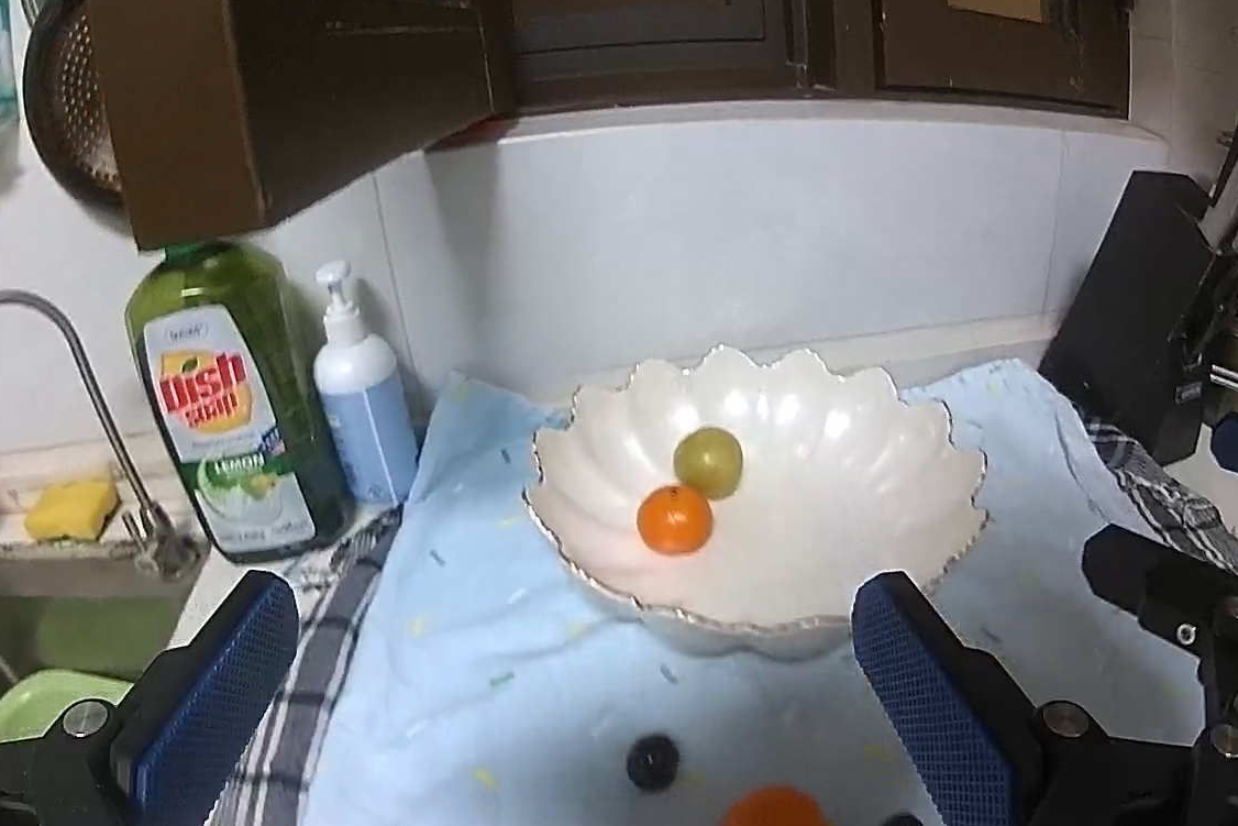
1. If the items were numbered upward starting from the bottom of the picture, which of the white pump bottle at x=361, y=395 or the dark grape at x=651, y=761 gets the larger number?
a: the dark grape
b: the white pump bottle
b
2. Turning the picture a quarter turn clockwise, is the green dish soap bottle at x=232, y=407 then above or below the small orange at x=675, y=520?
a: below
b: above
b
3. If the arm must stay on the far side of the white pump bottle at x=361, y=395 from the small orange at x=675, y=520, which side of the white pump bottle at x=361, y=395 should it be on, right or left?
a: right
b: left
b
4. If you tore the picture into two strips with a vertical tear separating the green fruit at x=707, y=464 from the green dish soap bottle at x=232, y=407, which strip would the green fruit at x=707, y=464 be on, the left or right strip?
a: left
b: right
b
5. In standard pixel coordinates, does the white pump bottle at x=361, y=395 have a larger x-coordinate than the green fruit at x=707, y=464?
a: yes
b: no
b
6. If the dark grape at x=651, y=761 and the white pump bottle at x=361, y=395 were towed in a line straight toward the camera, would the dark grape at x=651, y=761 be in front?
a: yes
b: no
a
